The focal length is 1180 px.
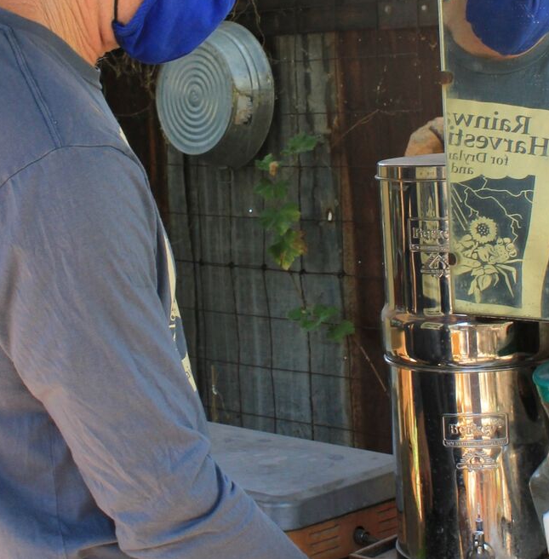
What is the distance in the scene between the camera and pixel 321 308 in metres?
4.53

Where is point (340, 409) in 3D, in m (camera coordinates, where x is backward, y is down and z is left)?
(-4.62, 0.50, -0.26)

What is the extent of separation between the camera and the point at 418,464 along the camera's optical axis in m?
1.77

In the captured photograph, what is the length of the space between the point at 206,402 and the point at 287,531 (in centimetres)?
332

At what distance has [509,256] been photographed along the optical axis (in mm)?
1614

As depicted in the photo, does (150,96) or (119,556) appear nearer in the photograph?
(119,556)

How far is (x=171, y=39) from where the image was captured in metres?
1.41

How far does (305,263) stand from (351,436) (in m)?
0.69

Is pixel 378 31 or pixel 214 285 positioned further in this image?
pixel 214 285

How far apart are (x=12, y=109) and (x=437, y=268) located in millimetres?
742

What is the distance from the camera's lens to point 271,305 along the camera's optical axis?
486cm

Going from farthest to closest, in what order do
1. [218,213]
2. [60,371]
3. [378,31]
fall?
1. [218,213]
2. [378,31]
3. [60,371]

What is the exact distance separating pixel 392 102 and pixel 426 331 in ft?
8.52

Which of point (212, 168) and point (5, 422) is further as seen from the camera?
point (212, 168)

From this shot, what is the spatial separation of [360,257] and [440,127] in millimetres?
2494

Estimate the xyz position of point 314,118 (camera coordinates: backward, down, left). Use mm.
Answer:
(-4518, -615, -153)

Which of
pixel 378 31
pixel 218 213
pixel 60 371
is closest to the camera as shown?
pixel 60 371

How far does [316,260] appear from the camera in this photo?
180 inches

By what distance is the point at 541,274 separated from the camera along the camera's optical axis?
1588mm

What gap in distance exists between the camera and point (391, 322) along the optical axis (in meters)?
1.80

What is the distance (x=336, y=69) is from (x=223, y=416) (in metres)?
1.63

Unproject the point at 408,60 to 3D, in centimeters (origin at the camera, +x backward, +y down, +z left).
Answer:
(-415, -77, -47)

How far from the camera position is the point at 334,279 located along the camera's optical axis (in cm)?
453
